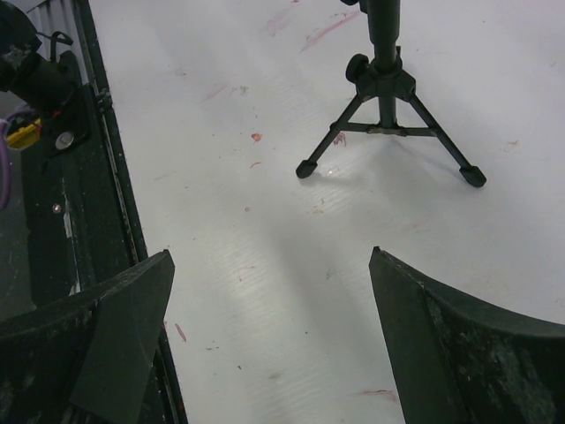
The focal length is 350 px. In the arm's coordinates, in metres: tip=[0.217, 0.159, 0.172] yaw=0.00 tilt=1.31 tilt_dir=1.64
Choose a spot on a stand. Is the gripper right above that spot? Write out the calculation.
Stand: pixel (381, 79)
Where the gripper would land: (328, 313)
Gap right in the picture ≈ 0.062 m
Gap up in the picture ≈ 0.132 m
Picture right, in the arm's axes = (cos(yaw), sin(yaw)) = (cos(0.00), sin(0.00)) = (1.000, 0.000)
Picture up, in the arm's axes = (-sin(yaw), cos(yaw)) = (0.000, 1.000)
Move = gap right × picture right + gap up × picture up = 0.062 × (1.000, 0.000) + 0.132 × (0.000, 1.000) = (0.062, 0.132) m
New position = tip + move = (0.217, 0.159) + (0.062, 0.132) = (0.279, 0.291) m
Distance to move = √(0.062² + 0.132²) = 0.146 m
Lined up (within 0.02 m)? 0.146 ≥ 0.02, so no
